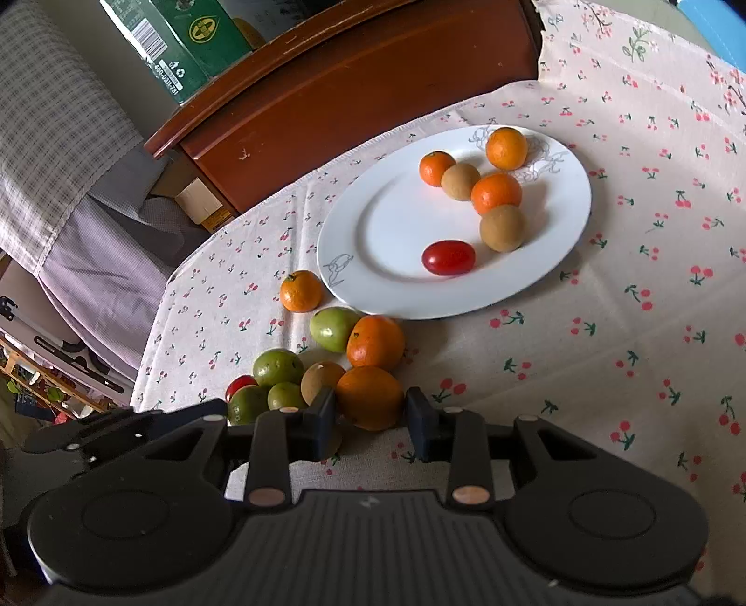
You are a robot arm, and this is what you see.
**Does a 1 cm opening suffice to grasp the red tomato across its width?**
nope

**Give the true size of the red tomato along its longest axis.**
approx. 3.1 cm

**Looking at this photo, is the red tomato or the white plate farther from where the picture was taken?**
the white plate

**camera to the orange distance pls**
approx. 13.5 cm

